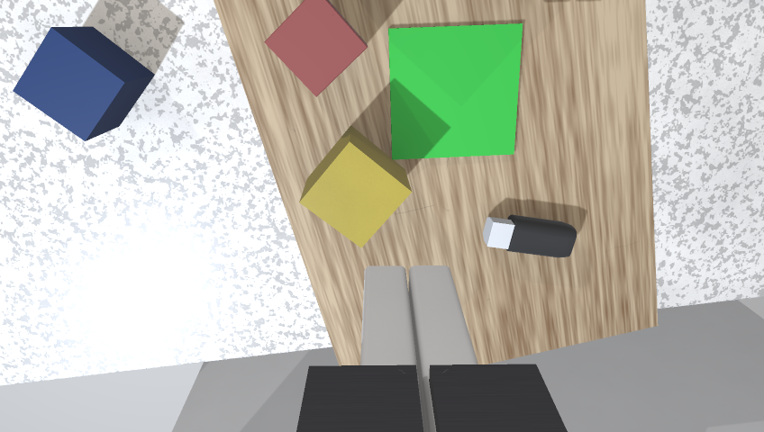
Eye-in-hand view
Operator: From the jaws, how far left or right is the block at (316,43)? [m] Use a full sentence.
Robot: Lining my fingers up with the block at (316,43) takes a sideways move of 0.038 meters to the left.
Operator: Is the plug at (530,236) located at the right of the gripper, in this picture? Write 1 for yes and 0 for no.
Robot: 1
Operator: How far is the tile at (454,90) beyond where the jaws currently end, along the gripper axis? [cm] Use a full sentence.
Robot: The forward distance from the fingertips along the tool axis to the tile at (454,90) is 13.4 centimeters.
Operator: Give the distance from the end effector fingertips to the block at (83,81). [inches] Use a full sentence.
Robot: Distance from the claw tips to the block at (83,81) is estimated at 7.2 inches.
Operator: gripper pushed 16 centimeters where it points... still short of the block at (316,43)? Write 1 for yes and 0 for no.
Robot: 0
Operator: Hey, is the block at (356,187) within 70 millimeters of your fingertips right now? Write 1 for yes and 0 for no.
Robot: 0
